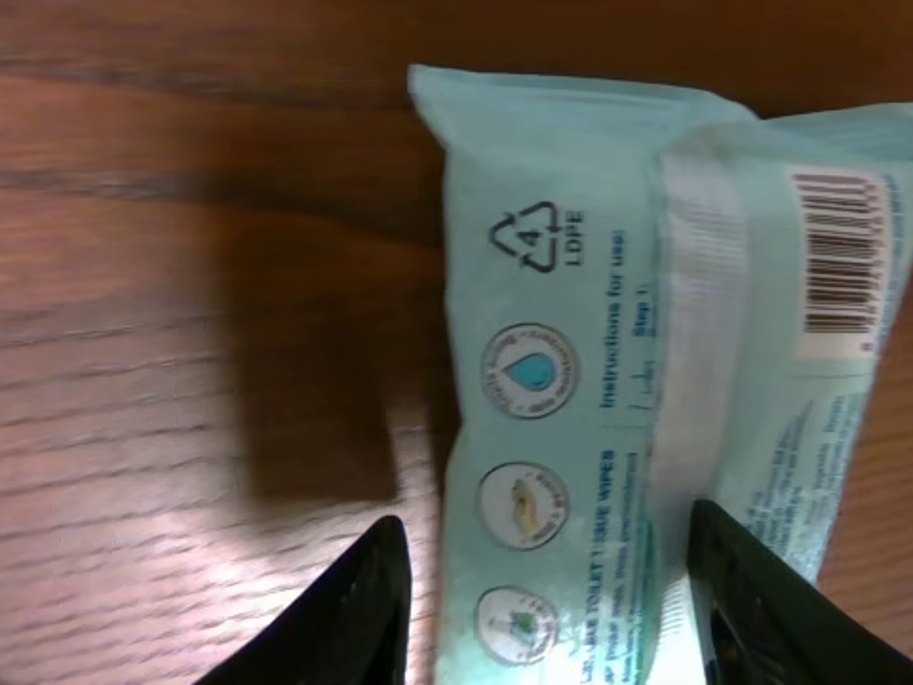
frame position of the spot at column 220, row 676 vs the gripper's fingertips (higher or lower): lower
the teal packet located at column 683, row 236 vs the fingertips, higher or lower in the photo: higher
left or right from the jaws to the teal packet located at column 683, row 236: right
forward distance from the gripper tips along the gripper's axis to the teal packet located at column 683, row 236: 0.6 inches
